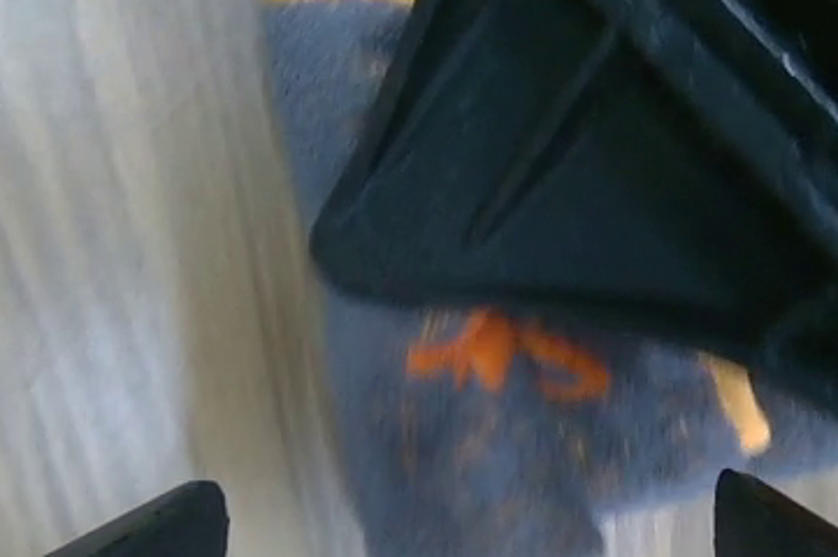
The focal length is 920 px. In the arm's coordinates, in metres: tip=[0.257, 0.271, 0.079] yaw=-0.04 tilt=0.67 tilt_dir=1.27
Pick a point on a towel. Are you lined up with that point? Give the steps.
Towel: pixel (502, 430)
Where the gripper would land if it went straight down: (448, 459)
Error right in the image ≈ 0.011 m
Error up in the image ≈ 0.004 m
Image right, in the arm's axes = (cos(yaw), sin(yaw)) = (cos(-0.04), sin(-0.04)) = (0.999, -0.040)
Image up, in the arm's axes = (-sin(yaw), cos(yaw)) = (0.040, 0.999)
Move = error right × image right + error up × image up = 0.011 × (0.999, -0.040) + 0.004 × (0.040, 0.999) = (0.011, 0.004) m
Target = tip + move = (0.257, 0.271) + (0.011, 0.004) = (0.268, 0.275) m
Distance to move = √(0.011² + 0.004²) = 0.012 m
Lined up (within 0.02 m)? 0.012 < 0.02, so yes
